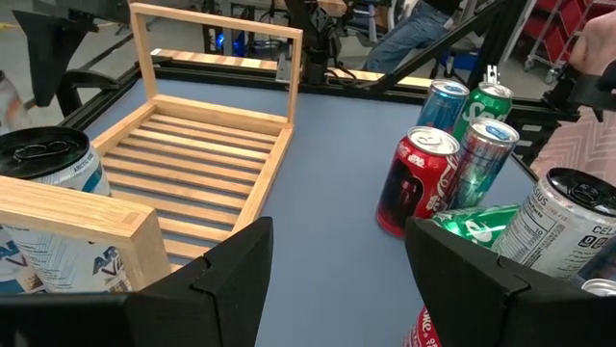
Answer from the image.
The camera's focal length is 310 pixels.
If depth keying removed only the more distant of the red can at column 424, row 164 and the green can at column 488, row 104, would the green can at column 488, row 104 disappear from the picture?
yes
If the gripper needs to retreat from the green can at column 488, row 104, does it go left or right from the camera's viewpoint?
left
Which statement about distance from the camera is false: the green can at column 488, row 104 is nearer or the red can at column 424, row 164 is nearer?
the green can is nearer
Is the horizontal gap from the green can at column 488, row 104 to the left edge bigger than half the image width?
yes
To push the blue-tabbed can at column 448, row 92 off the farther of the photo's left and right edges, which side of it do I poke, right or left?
right
